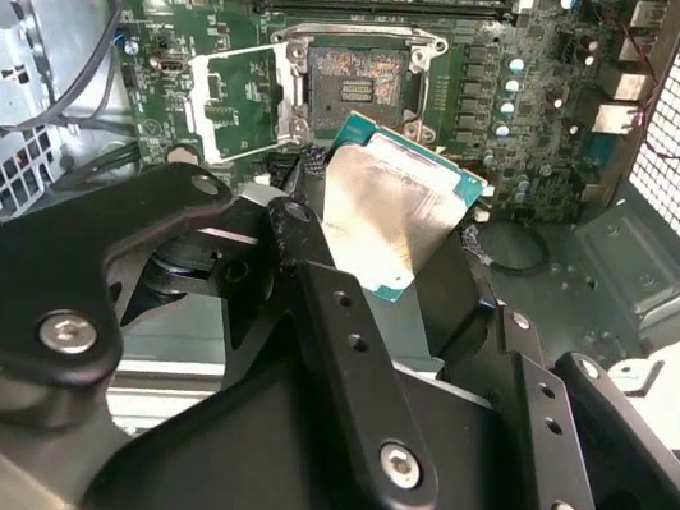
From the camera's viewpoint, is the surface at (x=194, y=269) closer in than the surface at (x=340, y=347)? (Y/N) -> N
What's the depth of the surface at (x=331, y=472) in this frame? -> 63 millimeters
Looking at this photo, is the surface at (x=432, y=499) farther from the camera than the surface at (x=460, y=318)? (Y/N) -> N
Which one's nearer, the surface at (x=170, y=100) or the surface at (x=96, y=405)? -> the surface at (x=96, y=405)
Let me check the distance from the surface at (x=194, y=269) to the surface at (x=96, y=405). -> 44 millimeters
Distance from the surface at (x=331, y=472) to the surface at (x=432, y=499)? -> 13 millimeters
